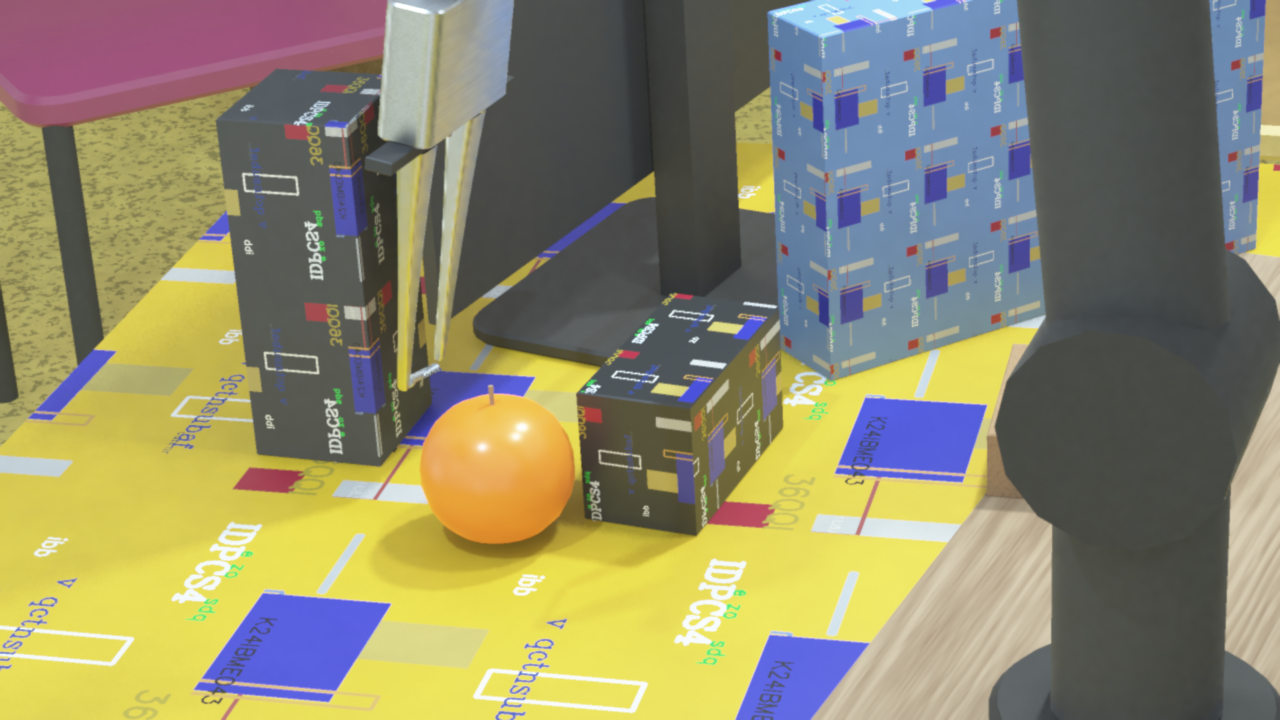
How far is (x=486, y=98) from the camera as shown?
4.133 ft

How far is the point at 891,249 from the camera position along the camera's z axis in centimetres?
160.7

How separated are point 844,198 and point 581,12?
0.571ft

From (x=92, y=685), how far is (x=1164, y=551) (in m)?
0.512

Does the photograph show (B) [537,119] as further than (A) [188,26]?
No

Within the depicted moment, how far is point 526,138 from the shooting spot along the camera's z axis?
1549 mm

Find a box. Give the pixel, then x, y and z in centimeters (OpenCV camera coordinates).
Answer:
(936, 171), at (16.3, -10.3, 160.4)

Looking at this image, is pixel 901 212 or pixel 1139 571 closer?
pixel 1139 571

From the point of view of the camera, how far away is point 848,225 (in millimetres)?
1586

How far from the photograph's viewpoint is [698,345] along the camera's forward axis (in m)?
1.500

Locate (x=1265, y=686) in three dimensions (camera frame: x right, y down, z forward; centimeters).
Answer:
(26.7, 13.9, 124.8)

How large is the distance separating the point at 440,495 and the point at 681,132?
12.45 inches

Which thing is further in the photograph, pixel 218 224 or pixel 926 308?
pixel 218 224

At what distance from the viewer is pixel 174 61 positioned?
104.92 inches

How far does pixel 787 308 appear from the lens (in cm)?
164.0

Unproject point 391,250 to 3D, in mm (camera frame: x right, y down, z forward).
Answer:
(-131, -58, 1543)

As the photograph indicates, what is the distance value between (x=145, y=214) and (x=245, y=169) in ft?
6.895

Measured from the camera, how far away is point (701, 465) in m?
1.460
